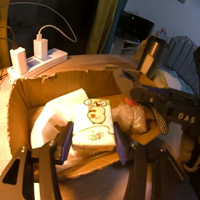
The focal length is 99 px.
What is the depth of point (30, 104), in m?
0.151
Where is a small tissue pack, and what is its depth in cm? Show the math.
Location: (94, 124)
Edges: (73, 124), (113, 125)
Size in pixels = √((113 − 73)² + (125 − 124)²) = 40 px
Real size ≈ 4.4 cm
Depth = focal length × real size / size in pixels = 99 × 4.4 / 40 = 10.9 cm
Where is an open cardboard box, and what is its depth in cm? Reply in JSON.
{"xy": [31, 95], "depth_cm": 14.1}
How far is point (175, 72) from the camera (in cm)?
120.5
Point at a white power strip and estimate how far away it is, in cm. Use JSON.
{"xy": [39, 65], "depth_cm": 22.2}
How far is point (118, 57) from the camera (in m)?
0.421
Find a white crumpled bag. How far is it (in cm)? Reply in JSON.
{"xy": [60, 107], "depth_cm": 14.2}
